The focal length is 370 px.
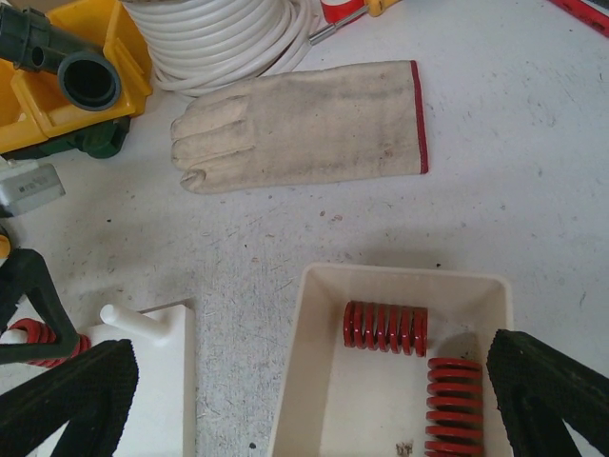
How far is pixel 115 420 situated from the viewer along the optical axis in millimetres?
86

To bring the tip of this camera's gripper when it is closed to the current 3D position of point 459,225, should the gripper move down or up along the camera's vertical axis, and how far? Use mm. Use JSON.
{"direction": "up", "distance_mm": 34}

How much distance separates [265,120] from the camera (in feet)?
1.152

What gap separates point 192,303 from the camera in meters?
0.309

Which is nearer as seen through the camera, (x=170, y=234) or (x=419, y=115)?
(x=419, y=115)

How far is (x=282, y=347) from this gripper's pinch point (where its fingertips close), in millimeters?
184

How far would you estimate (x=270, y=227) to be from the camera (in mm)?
322

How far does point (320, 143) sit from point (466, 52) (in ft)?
0.569

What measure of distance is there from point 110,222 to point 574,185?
41.2cm

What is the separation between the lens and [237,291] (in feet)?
0.991

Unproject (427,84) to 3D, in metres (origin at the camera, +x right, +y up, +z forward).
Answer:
(0.120, 0.136, 0.350)

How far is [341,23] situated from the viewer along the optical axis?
16.42 inches

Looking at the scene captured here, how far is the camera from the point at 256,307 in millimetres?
291

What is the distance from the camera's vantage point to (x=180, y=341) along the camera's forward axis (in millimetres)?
282

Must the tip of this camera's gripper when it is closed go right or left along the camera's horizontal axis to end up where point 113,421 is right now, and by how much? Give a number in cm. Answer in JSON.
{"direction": "left", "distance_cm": 4.5}

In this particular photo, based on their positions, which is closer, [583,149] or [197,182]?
[583,149]

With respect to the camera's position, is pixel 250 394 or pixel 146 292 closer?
pixel 250 394

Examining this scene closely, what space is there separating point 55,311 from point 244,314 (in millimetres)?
128

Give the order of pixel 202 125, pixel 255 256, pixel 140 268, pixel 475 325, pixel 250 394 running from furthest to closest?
pixel 202 125
pixel 140 268
pixel 255 256
pixel 250 394
pixel 475 325

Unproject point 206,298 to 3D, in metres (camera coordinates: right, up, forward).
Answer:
(-0.080, -0.059, 0.307)

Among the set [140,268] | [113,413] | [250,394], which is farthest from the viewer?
[140,268]

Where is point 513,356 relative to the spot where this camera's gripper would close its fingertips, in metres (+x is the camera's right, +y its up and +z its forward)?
(0.047, 0.004, -0.012)

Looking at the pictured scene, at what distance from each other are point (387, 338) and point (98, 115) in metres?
0.390

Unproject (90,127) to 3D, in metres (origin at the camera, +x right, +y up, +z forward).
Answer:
(-0.246, 0.116, 0.427)

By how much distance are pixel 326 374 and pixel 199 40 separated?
32.6cm

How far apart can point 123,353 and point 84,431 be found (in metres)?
0.018

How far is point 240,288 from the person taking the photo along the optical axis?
30.3cm
